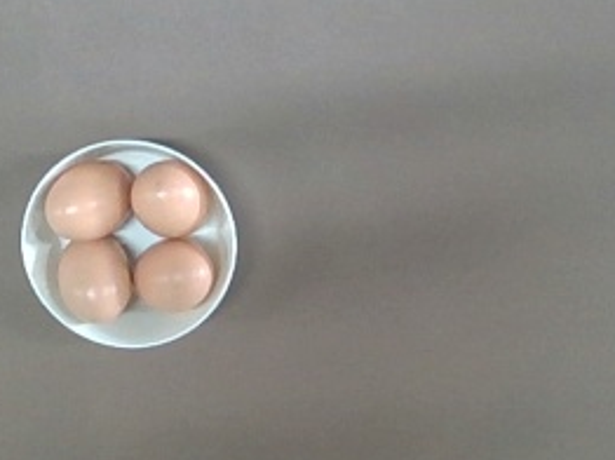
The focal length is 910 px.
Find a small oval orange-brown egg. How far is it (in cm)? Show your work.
Position in the image: (177, 271)
Opposite edges: (134, 275), (212, 275)
Size in the image = 212 - 134 = 78 px
True size ≈ 4.5 cm
Depth = focal length * true size / size in the image = 910 * 4.5 / 78 = 52.5 cm
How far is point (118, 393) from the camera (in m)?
0.571
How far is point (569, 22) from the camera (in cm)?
52.2
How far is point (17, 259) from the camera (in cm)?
55.4
